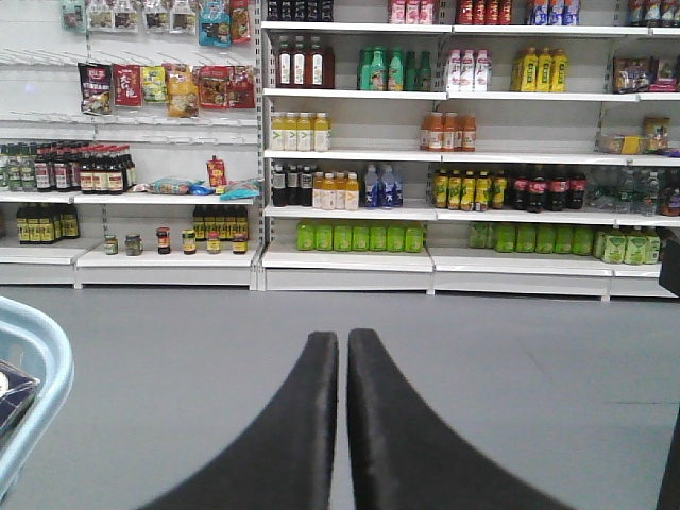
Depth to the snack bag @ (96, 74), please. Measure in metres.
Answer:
I'd say 2.774 metres.
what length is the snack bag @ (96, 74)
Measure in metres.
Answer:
Roughly 0.254 metres at its longest.
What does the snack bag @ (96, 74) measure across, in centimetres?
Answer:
Around 14.8 centimetres, I'd say.
